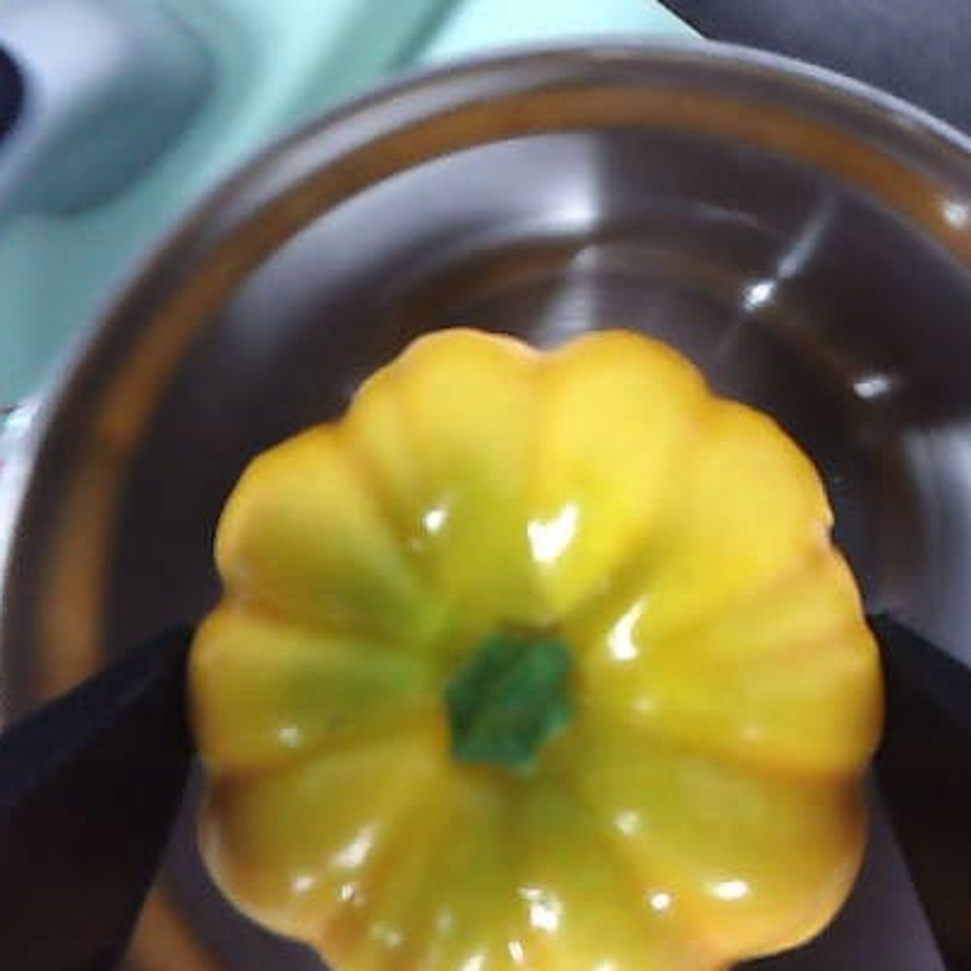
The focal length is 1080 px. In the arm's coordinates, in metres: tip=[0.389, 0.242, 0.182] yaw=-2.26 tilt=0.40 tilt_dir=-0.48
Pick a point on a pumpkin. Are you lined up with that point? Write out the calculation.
Pumpkin: pixel (538, 789)
Spot straight below the gripper: (535, 659)
Error right in the picture ~ 0.002 m
Error up in the picture ~ -0.005 m
Picture right, in the arm's axes = (cos(yaw), sin(yaw)) = (cos(-2.26), sin(-2.26)) = (-0.636, -0.772)
Picture up, in the arm's axes = (-sin(yaw), cos(yaw)) = (0.772, -0.636)
Move = error right * picture right + error up * picture up = 0.002 * (-0.636, -0.772) + (-0.005) * (0.772, -0.636) = (-0.005, 0.002) m
Goal = tip + move = (0.389, 0.242) + (-0.005, 0.002) = (0.384, 0.244) m
Length of the move = sqrt((-0.005)**2 + 0.002**2) = 0.005 m
Lined up (within 0.02 m)? 0.005 < 0.02, so yes
